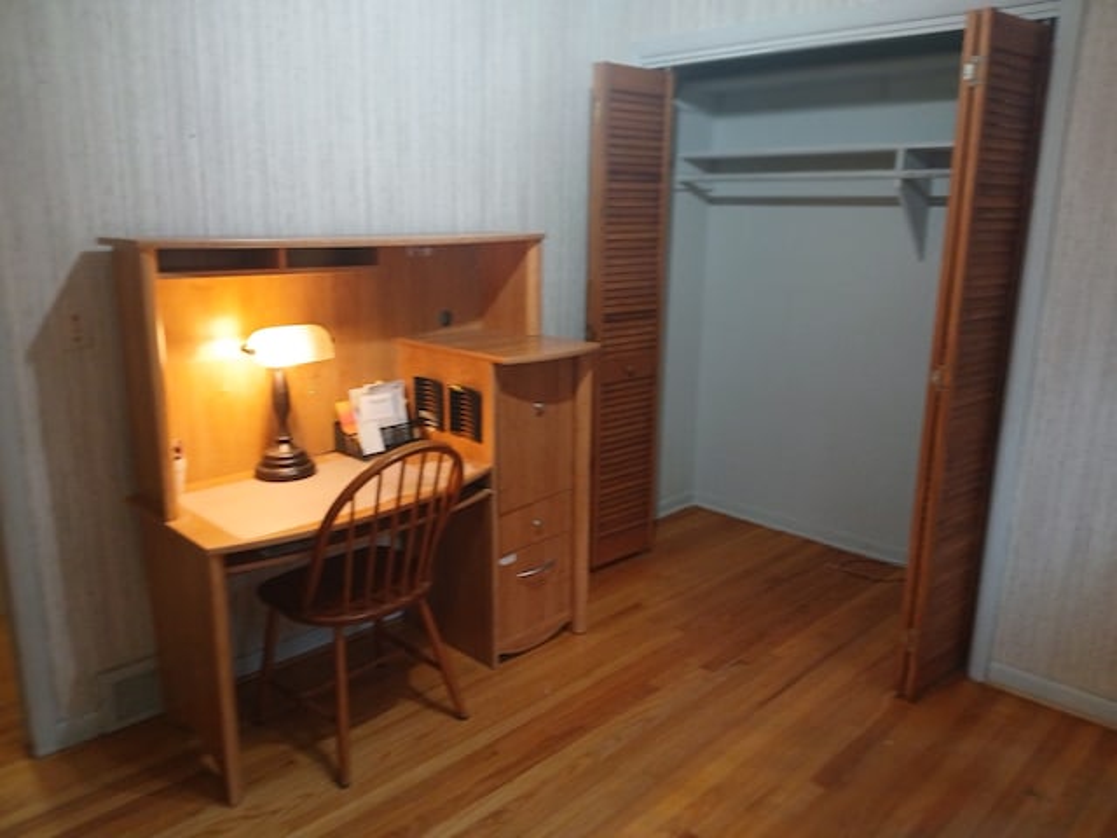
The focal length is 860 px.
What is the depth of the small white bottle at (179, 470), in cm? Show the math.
Opposite edges: (176, 440), (181, 493)
True span: about 14.9 cm
Span in pixels = sqrt((181 - 176)^2 + (493 - 440)^2) = 53 px
Distance from the camera = focal length * true span / span in pixels = 860 * 14.9 / 53 = 241.8 cm
